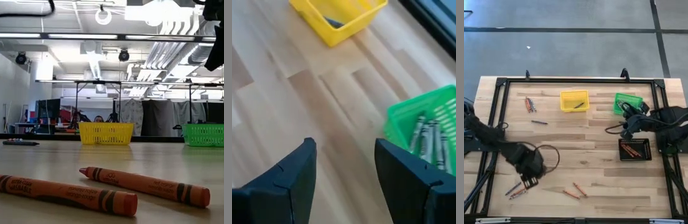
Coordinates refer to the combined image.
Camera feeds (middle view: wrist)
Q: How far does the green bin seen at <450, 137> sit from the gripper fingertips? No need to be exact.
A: ~25 centimeters
